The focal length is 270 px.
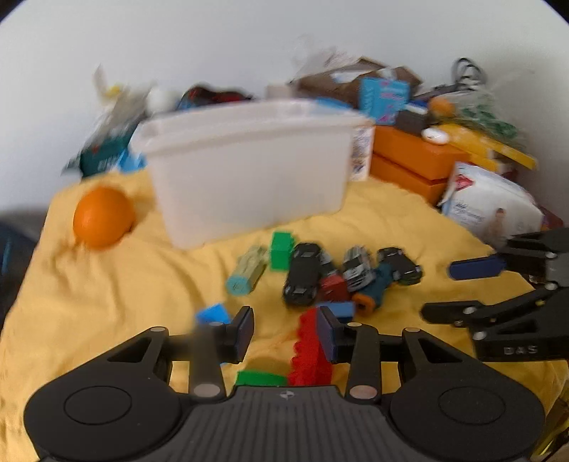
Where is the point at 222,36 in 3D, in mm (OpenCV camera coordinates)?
(-172, -607, 548)

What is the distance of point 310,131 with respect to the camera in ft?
0.871

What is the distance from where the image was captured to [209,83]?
0.628 metres

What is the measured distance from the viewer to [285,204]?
1.042 feet

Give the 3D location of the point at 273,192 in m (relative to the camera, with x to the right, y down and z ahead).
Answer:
(-0.012, -0.067, 0.299)

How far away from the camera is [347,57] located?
656mm

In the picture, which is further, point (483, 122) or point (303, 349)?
point (483, 122)

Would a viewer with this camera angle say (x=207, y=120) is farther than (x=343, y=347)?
Yes

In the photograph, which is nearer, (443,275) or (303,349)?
(303,349)

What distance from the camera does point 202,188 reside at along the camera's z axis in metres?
0.258

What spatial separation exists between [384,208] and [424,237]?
0.077 metres

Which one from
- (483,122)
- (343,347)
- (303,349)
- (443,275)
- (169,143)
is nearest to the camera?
(343,347)

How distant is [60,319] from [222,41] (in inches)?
29.87

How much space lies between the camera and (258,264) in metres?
0.256

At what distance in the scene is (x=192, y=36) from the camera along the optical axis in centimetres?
51.8

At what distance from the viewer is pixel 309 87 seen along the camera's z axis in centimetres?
53.6

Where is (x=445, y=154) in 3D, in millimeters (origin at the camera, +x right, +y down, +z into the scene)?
(259, -157, 347)

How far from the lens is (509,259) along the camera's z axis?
0.158m

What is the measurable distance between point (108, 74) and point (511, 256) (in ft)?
2.919

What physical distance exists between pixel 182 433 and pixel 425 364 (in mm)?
70

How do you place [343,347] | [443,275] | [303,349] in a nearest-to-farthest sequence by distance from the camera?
[343,347] < [303,349] < [443,275]

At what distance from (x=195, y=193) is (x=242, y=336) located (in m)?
0.190

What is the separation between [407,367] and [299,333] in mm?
122
